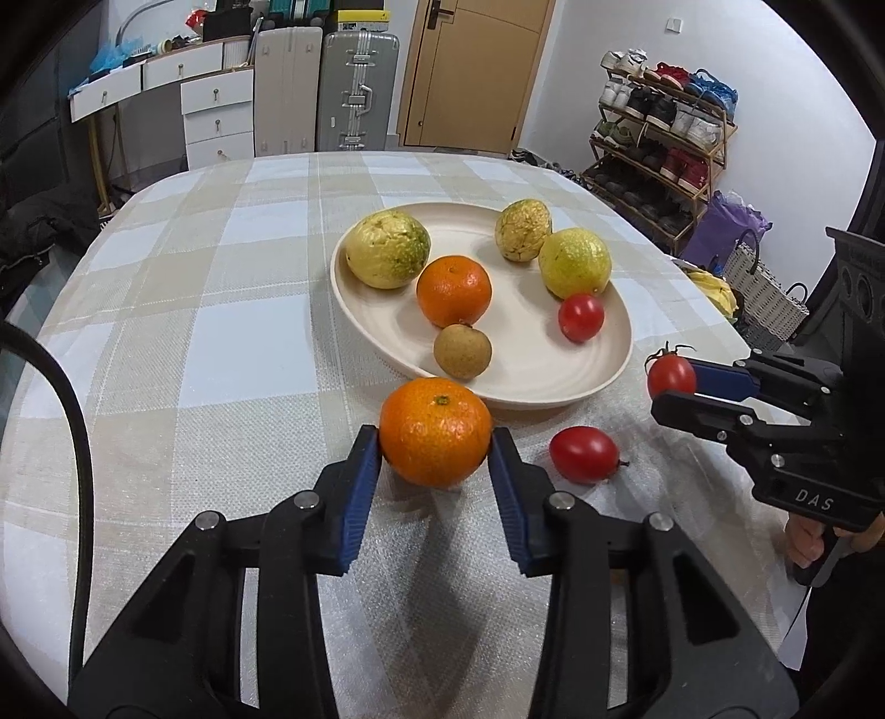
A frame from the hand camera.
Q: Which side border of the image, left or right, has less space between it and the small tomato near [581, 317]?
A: Right.
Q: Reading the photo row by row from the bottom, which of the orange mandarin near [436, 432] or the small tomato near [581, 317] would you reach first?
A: The orange mandarin.
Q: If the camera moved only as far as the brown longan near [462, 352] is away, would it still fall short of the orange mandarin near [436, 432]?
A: No.
